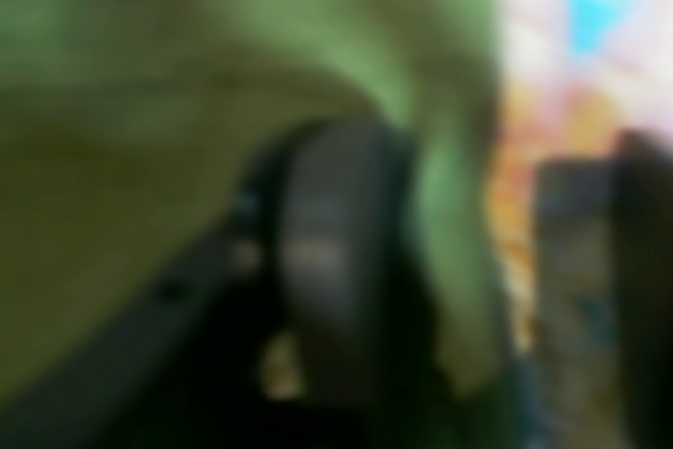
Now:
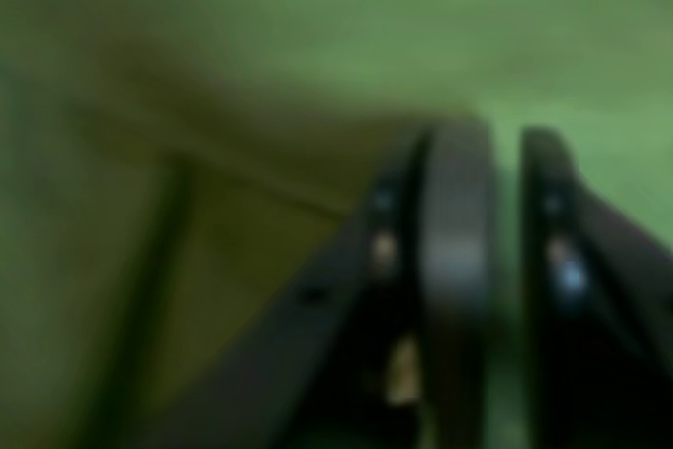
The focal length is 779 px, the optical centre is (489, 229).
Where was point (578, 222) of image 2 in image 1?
on the gripper
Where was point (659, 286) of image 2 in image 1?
on the gripper
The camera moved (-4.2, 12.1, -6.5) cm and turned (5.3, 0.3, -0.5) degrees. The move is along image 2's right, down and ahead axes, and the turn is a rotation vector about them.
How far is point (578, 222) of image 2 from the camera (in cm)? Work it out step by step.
Same point in image 1: it moves with the camera, so can't triangulate
Depth: about 9.8 cm
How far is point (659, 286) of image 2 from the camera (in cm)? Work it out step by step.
Same point in image 1: it moves with the camera, so can't triangulate
Depth: about 8.4 cm
